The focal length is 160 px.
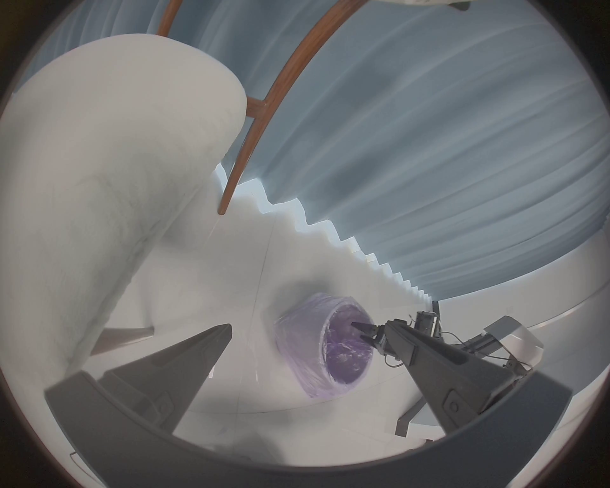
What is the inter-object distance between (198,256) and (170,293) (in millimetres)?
134

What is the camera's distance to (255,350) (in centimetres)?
44.5

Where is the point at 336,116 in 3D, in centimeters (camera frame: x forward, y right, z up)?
(35.4, 8.1, 33.0)

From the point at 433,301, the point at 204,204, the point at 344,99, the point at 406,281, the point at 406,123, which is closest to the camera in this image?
the point at 344,99

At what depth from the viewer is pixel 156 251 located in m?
0.363

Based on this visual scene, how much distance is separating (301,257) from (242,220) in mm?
283

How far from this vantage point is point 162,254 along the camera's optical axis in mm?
372

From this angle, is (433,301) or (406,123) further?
(433,301)

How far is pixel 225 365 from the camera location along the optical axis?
14.84 inches

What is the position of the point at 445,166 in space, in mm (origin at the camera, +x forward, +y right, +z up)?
(444, 506, 282)

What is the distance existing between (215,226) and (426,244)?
3.386 ft

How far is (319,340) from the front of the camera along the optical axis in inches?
12.81

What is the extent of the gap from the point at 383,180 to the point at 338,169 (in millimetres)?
173

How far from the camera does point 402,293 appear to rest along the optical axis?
1.236 metres

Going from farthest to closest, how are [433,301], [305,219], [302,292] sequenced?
[433,301] > [305,219] > [302,292]

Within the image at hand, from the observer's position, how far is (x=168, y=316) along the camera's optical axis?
0.334m

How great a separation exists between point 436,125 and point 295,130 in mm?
416

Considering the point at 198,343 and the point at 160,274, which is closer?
the point at 198,343

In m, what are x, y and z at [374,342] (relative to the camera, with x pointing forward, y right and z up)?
(0.347, 0.170, -0.239)

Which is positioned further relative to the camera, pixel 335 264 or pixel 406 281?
pixel 406 281

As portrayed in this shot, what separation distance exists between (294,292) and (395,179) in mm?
584

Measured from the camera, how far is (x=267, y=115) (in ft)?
0.763

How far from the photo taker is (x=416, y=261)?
1.004 meters
